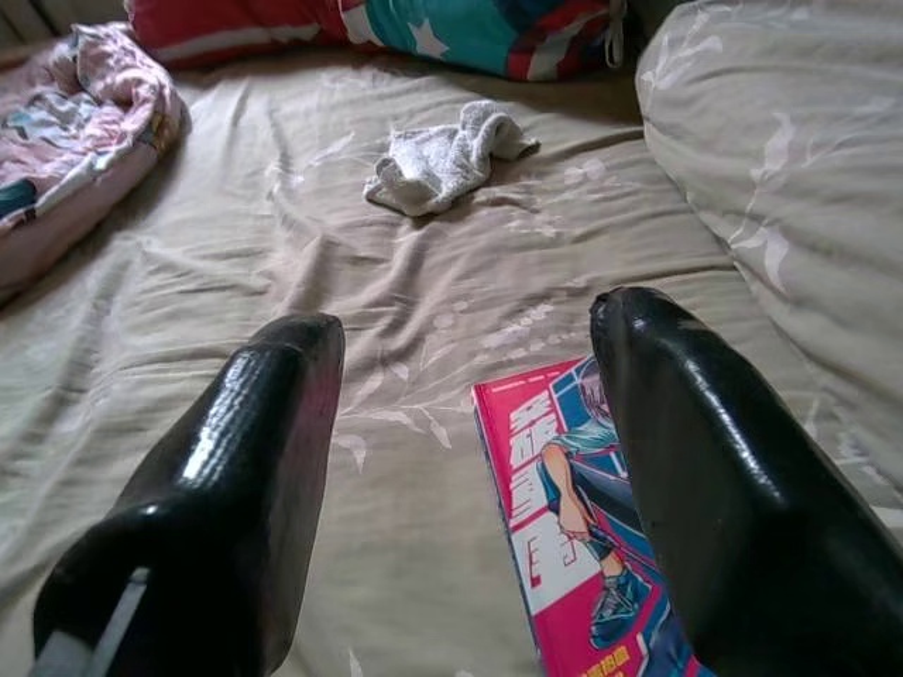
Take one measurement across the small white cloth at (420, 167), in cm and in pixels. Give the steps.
Actual size ~ 17.0 cm
Endpoints: (371, 202), (503, 112)
Size in pixels = sqrt((503 - 371)**2 + (202 - 112)**2) = 160 px
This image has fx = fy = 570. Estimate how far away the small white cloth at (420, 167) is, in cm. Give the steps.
Distance = focal length * actual size / size in pixels = 570 * 17.0 / 160 = 60.6 cm
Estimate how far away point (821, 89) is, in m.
0.39
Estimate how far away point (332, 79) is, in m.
0.82
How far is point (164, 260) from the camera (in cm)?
59.2
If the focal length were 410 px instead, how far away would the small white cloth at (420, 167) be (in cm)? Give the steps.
Distance = focal length * actual size / size in pixels = 410 * 17.0 / 160 = 43.6 cm
